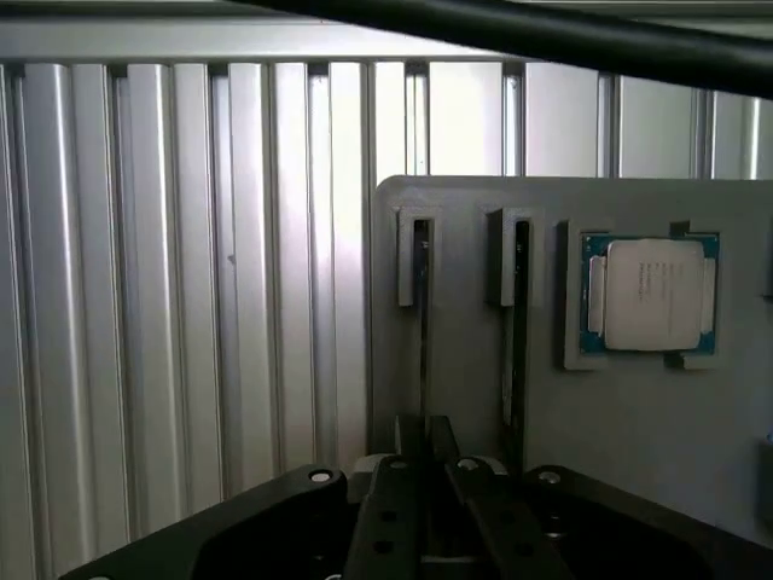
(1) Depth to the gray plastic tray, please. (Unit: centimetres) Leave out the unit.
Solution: 19.5
